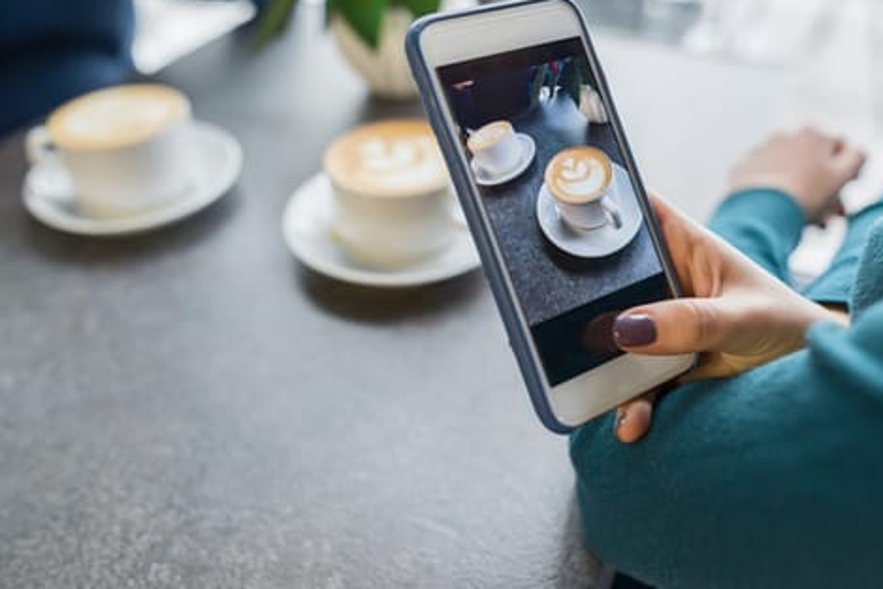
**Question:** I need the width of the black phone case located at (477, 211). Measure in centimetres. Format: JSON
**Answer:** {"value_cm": 6.3}

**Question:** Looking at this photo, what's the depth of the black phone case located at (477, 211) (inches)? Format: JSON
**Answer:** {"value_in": 15.2}

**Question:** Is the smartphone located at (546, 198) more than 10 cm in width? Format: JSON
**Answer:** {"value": false}

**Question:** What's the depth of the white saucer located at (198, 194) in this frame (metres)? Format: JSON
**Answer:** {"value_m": 0.632}

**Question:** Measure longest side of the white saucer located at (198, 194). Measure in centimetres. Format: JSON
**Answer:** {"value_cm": 12.7}

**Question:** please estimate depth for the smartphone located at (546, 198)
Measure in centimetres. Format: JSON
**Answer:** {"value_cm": 41.1}

